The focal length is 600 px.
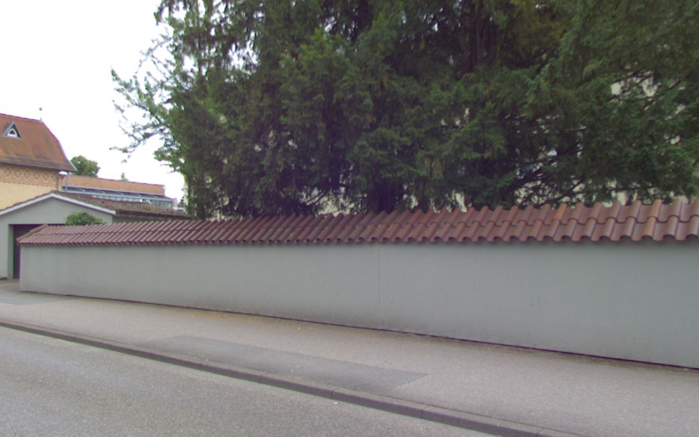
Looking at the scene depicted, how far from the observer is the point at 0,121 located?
46.5m

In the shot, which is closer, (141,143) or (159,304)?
(159,304)

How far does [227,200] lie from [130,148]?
10.8m

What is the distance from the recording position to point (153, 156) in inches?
1025

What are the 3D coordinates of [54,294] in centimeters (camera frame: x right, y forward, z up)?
(-776, 1527, -194)

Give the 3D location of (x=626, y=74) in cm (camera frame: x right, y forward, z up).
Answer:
(413, 948, 211)

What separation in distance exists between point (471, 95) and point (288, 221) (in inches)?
195

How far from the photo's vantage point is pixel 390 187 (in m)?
10.8

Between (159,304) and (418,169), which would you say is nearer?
(418,169)

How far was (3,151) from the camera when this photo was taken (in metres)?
44.8

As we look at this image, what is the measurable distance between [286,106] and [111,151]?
12.8 m

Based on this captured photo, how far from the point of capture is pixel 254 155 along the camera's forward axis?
1118 centimetres

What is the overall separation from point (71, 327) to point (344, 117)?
5858mm

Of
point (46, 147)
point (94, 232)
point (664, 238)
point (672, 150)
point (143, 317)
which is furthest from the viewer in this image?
point (46, 147)

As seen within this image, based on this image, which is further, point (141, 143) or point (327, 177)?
point (141, 143)

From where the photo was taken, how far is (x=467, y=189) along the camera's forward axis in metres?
10.4

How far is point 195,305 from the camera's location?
11.8 meters

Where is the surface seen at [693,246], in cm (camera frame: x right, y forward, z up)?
(377, 700, -30)

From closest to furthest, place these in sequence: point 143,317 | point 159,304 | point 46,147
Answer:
point 143,317 < point 159,304 < point 46,147

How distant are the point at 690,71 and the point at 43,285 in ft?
49.8

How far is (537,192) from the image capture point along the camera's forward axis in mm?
12789

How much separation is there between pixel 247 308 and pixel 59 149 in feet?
150

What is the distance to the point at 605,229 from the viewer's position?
25.1ft
